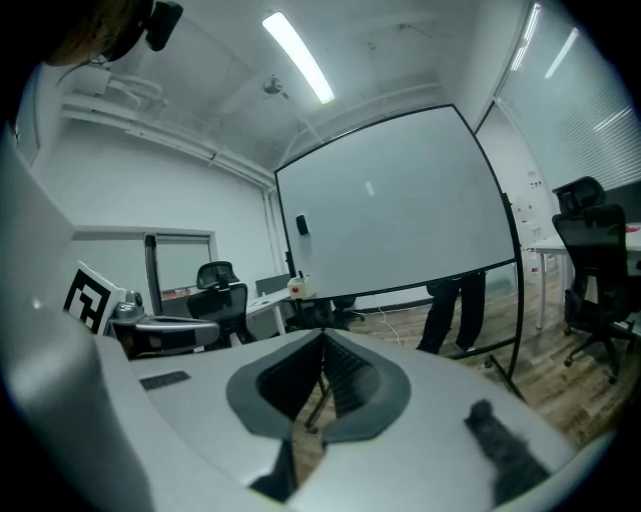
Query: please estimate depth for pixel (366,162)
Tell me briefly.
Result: I'd say 69.6cm.
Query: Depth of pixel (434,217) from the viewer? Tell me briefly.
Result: About 58.5cm from the camera.
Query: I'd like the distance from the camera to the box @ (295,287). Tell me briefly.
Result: About 78.1cm.
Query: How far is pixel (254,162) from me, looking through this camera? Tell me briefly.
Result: Approximately 225.7cm.
